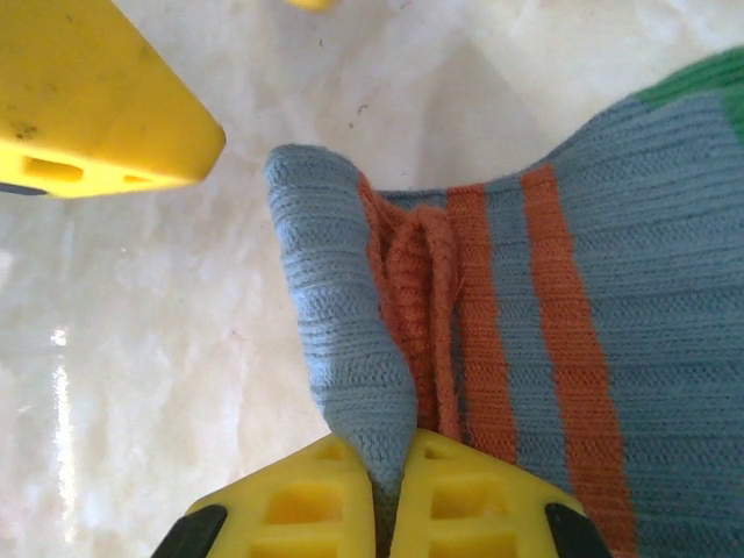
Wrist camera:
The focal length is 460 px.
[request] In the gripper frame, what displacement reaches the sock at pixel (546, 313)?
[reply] 3.5 cm to the right, 2.6 cm up, 1.3 cm forward
